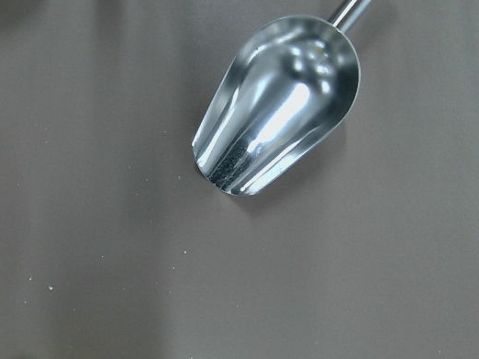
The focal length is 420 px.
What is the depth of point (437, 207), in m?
0.347
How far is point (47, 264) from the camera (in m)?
0.363
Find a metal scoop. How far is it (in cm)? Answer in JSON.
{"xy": [276, 105], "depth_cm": 33.8}
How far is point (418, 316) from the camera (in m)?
0.341
